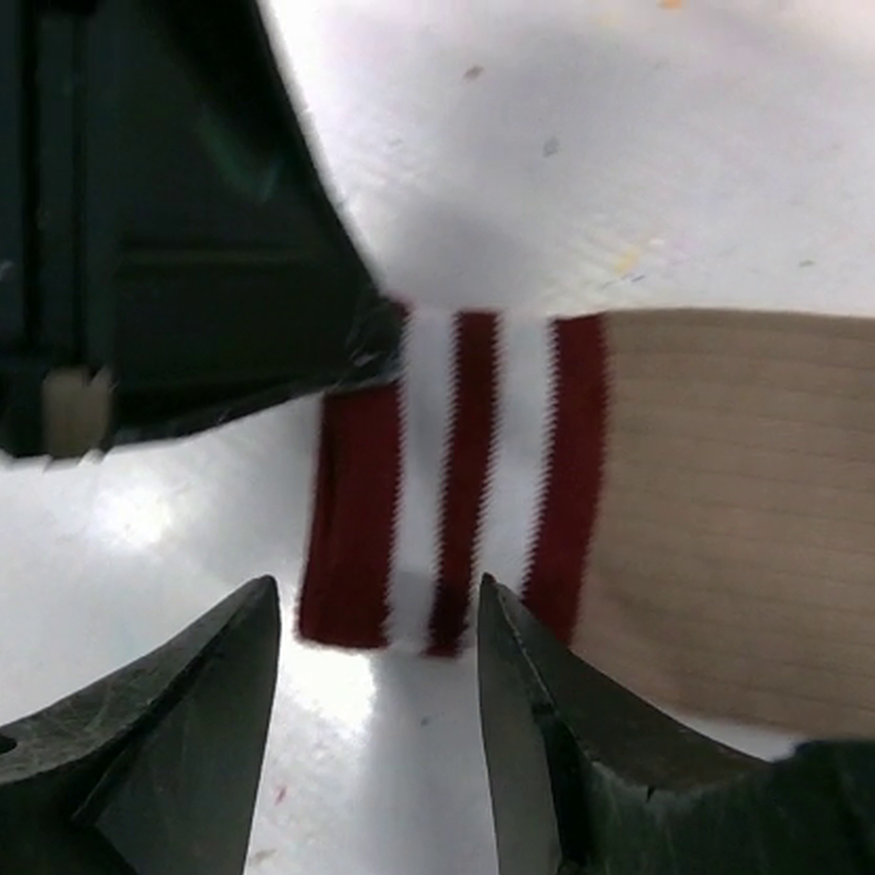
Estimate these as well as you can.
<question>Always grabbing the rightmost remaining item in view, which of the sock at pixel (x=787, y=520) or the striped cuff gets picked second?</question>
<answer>The striped cuff.</answer>
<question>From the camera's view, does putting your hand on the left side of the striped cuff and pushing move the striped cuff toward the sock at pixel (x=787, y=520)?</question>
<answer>Yes.</answer>
